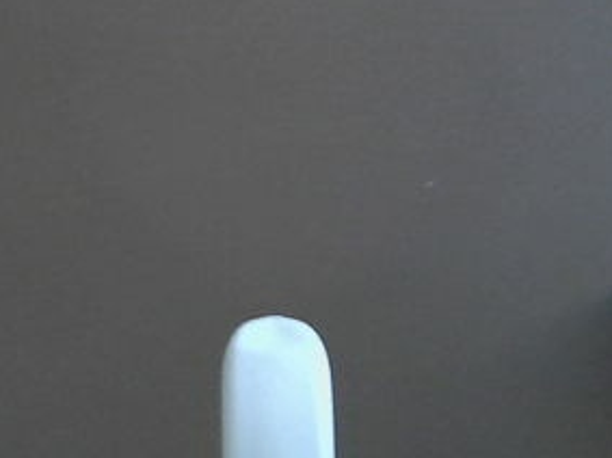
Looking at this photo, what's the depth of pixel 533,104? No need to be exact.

Somewhere near 10 inches.

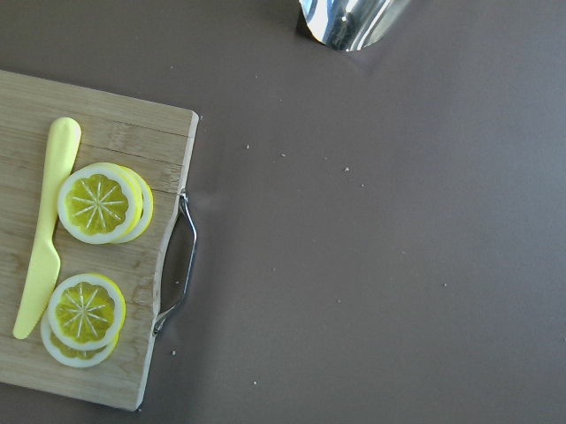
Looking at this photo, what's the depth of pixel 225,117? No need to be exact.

Somewhere near 13 inches.

